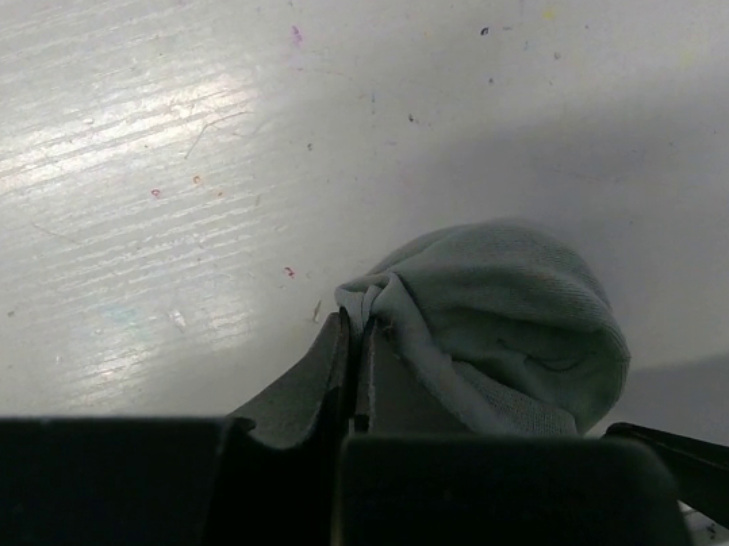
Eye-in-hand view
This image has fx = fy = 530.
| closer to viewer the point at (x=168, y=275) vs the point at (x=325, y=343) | the point at (x=325, y=343) |
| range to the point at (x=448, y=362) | 154 millimetres |
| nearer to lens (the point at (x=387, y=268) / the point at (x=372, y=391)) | the point at (x=372, y=391) |
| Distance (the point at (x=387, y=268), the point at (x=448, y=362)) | 33 millimetres |
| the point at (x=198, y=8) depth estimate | 140 millimetres |
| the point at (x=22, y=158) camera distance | 147 millimetres |
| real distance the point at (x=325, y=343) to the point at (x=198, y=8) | 96 millimetres |
